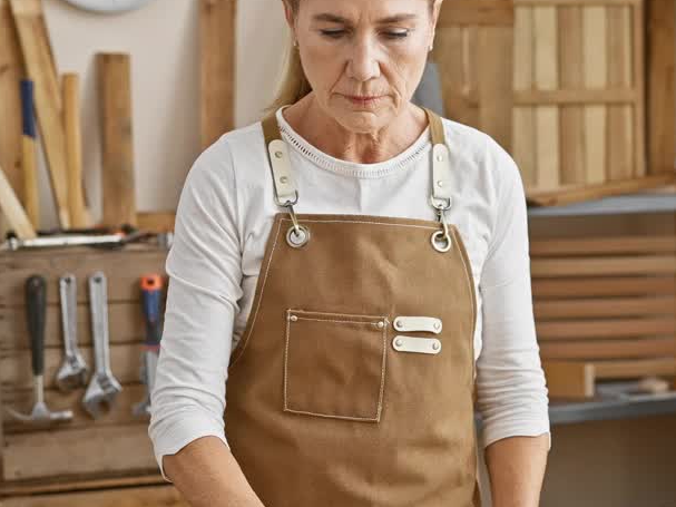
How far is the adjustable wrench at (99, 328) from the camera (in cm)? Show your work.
Opposite edges: (101, 272), (94, 417)
Real size across the line of sight ≈ 31.0 cm
Apparent size = sqrt((101 - 94)^2 + (417 - 272)^2) = 145 px
Focal length ≈ 1300 px
Distance from the camera = focal length * real size / apparent size = 1300 * 31.0 / 145 = 277.9 cm
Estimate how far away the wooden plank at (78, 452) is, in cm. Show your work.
Opposite edges: (0, 458), (151, 448)
Real size across the line of sight ≈ 33.0 cm
Apparent size = sqrt((151 - 0)^2 + (458 - 448)^2) = 151 px
Distance from the camera = focal length * real size / apparent size = 1300 * 33.0 / 151 = 284.1 cm
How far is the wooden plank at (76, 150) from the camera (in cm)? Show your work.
Opposite edges: (70, 72), (79, 229)
Real size across the line of sight ≈ 37.6 cm
Apparent size = sqrt((79 - 70)^2 + (229 - 72)^2) = 157 px
Distance from the camera = focal length * real size / apparent size = 1300 * 37.6 / 157 = 311.3 cm
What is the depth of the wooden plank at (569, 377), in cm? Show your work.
Opposite edges: (545, 379), (595, 379)
Real size across the line of sight ≈ 12.2 cm
Apparent size = 595 - 545 = 50 px
Distance from the camera = focal length * real size / apparent size = 1300 * 12.2 / 50 = 317.2 cm
